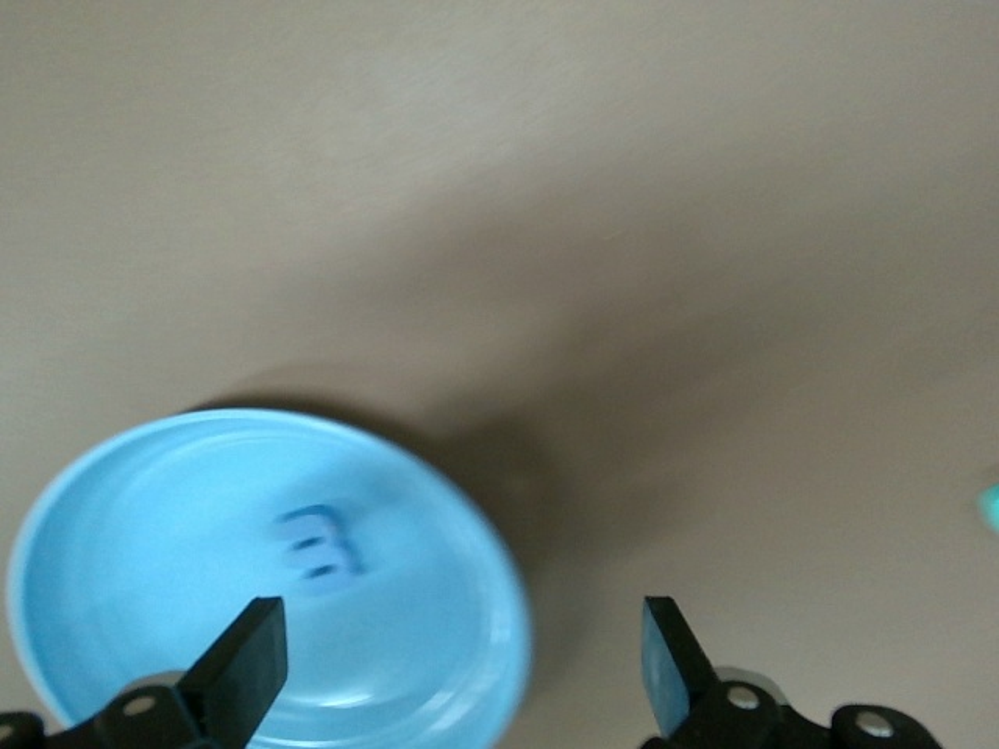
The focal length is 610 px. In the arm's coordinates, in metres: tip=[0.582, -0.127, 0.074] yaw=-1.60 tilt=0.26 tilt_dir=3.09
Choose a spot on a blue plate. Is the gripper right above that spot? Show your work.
Blue plate: at (110, 531)
Spot straight below the gripper: (479, 468)
Error right in the picture ≈ -0.148 m
Error up in the picture ≈ -0.020 m
Picture right, in the arm's axes = (cos(yaw), sin(yaw)) = (cos(-1.60), sin(-1.60)) = (-0.029, -1.000)
Picture up, in the arm's axes = (-sin(yaw), cos(yaw)) = (1.000, -0.029)
Move = error right · picture right + error up · picture up = -0.148 · (-0.029, -1.000) + (-0.020) · (1.000, -0.029) = (-0.016, 0.149) m
Target = tip + move = (0.582, -0.127) + (-0.016, 0.149) = (0.566, 0.022) m
Distance to move = √((-0.016)² + 0.149²) = 0.150 m
Lined up (within 0.02 m)? 0.150 ≥ 0.02, so no
